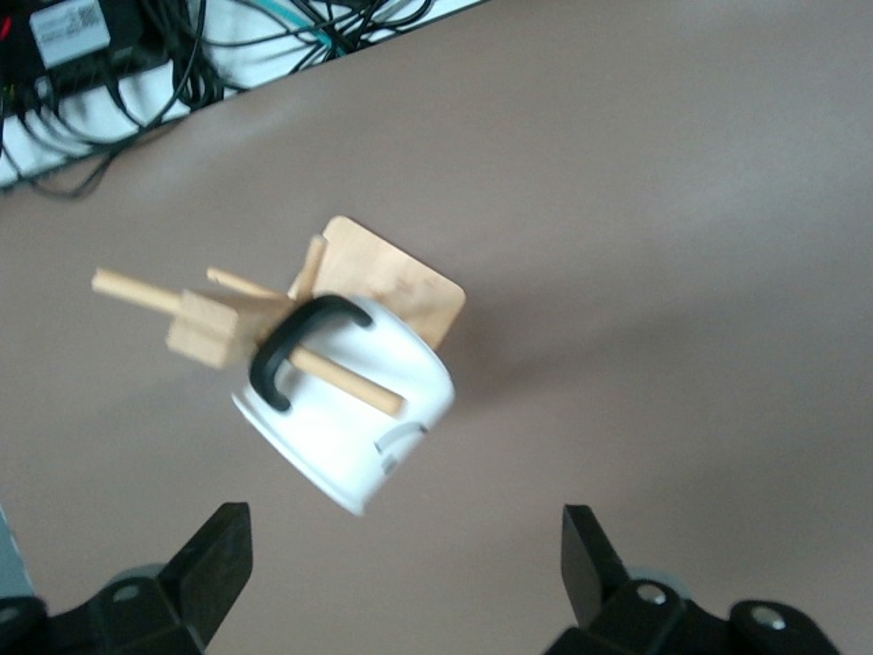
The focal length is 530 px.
With 3.4 cm more along my pointing direction, would I still be short of the black handle? yes
Which way in the onboard image, up or down, gets the tool pointing at the black handle? up
The black handle, relative to the gripper: left side or right side? left
